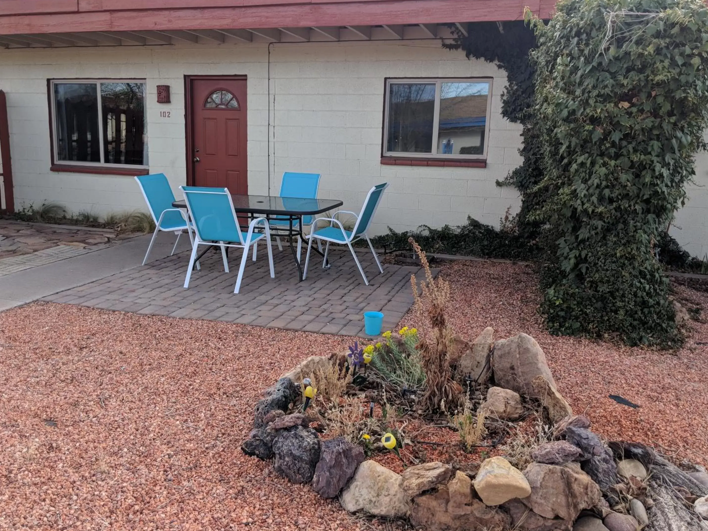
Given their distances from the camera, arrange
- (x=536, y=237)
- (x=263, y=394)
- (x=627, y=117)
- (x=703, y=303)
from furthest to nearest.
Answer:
(x=536, y=237), (x=703, y=303), (x=627, y=117), (x=263, y=394)

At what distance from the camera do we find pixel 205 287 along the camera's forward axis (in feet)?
18.3

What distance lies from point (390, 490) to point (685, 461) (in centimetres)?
137

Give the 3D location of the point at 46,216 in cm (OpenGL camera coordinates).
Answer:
(-471, 74, -920)

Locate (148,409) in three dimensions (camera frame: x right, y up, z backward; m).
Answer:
(-1.06, -0.74, -3.12)

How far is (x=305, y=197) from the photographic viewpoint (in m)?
7.16

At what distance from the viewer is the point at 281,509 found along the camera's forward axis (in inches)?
91.3

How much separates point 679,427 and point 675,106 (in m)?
2.21

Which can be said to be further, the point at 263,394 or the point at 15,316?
the point at 15,316

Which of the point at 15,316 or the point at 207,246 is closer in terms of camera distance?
the point at 15,316

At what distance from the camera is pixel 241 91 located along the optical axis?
8157 millimetres

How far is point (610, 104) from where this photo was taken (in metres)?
4.09

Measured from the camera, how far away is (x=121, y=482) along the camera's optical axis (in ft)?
8.04

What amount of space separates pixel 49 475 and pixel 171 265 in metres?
4.07

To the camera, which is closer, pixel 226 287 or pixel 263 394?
pixel 263 394

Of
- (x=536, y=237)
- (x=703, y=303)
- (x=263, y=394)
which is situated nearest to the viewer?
(x=263, y=394)

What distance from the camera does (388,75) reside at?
24.5 feet

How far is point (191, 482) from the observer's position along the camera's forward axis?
8.10 ft

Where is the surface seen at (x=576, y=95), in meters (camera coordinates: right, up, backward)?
(1.58, 1.21, -4.30)

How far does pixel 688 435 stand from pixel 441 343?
1282 millimetres

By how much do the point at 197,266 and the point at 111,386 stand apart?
2.97m

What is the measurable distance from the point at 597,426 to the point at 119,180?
25.6ft

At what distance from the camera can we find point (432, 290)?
116 inches
